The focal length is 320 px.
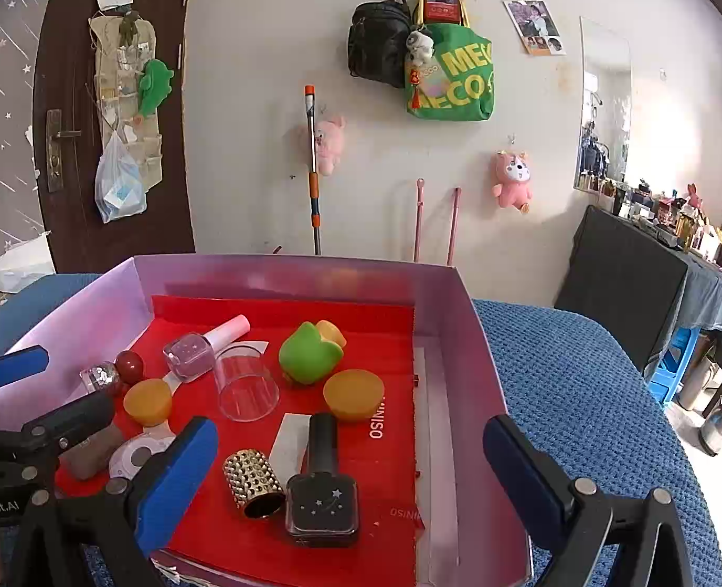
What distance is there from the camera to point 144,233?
3.458 ft

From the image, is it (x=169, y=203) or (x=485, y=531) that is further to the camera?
(x=169, y=203)

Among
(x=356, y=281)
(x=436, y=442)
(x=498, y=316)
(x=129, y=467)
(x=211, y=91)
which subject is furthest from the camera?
(x=211, y=91)

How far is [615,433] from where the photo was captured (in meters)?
0.172

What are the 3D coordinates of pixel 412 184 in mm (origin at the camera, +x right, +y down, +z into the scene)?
(208, -443, 1240)

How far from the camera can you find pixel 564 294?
4.386 ft

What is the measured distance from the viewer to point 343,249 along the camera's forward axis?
1.399 metres

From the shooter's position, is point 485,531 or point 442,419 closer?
point 485,531

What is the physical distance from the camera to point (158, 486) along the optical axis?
0.059 meters

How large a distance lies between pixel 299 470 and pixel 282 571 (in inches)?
2.39

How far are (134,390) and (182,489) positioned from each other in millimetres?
155

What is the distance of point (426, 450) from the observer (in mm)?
172

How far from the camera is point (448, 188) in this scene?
4.044 ft

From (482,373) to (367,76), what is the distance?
1188 millimetres

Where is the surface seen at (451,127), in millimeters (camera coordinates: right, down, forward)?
(357, -661, 1120)

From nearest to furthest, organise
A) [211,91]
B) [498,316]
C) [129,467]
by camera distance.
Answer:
1. [129,467]
2. [498,316]
3. [211,91]

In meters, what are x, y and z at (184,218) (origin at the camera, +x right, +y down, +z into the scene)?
(-0.817, -0.369, 1.323)

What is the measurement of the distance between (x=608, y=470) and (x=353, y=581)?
7.07 inches

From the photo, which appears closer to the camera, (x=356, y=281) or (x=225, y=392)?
(x=225, y=392)

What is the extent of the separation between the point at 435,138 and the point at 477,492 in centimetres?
127.1

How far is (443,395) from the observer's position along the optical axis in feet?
0.694

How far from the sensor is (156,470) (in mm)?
64

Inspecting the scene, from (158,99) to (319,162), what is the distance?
2.237 ft
